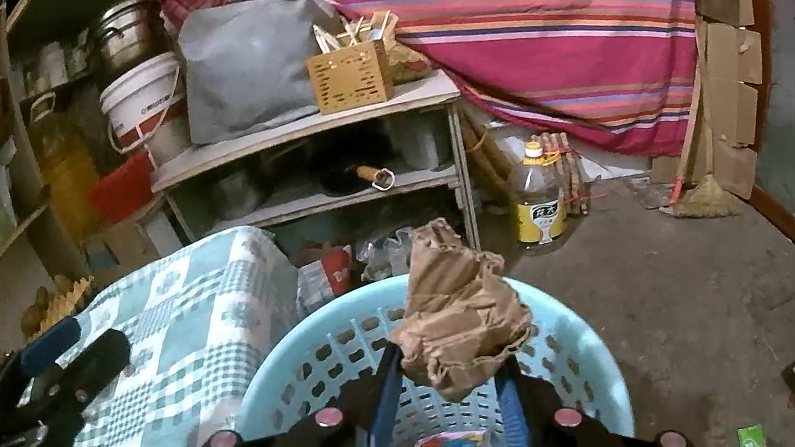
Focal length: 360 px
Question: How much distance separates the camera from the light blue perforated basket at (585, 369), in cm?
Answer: 22 cm.

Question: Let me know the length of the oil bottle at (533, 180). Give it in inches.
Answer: 13 in.

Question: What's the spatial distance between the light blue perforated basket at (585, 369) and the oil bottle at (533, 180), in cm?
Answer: 83 cm.

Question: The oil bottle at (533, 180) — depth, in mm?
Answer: 979 mm.

